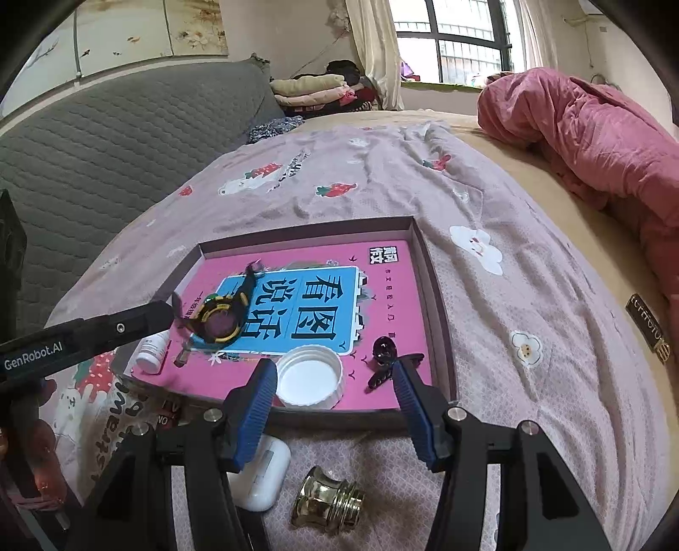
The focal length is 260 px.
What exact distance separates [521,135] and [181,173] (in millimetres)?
1178

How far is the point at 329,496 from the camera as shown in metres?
0.109

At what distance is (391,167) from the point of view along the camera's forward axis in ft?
1.580

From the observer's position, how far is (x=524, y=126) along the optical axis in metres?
0.475

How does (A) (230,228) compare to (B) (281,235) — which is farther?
(A) (230,228)

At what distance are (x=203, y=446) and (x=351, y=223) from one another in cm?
28.3

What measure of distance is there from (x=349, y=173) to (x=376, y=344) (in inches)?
16.51

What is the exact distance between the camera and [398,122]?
0.969 meters

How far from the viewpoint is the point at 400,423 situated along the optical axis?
0.141 meters

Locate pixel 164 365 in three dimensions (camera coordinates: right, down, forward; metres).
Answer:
(-0.174, 0.069, 0.215)

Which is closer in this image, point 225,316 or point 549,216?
point 225,316

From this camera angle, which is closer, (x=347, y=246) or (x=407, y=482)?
(x=407, y=482)

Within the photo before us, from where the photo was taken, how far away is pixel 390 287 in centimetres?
24.7

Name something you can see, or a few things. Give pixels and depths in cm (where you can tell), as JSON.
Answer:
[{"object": "shallow box tray", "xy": [439, 305], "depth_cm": 18.6}, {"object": "rolled pink quilt", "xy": [594, 132]}, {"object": "black clip", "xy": [384, 360], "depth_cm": 17.2}, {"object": "grey padded headboard", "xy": [106, 140]}, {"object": "white earbud case", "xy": [261, 483], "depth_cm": 12.2}, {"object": "white pill bottle", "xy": [151, 352], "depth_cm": 19.8}]

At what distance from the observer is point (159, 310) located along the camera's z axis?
133 millimetres

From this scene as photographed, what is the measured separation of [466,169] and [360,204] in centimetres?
21.8

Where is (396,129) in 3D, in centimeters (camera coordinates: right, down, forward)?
(20.1, -57.0, 73.6)

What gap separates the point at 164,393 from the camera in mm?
168
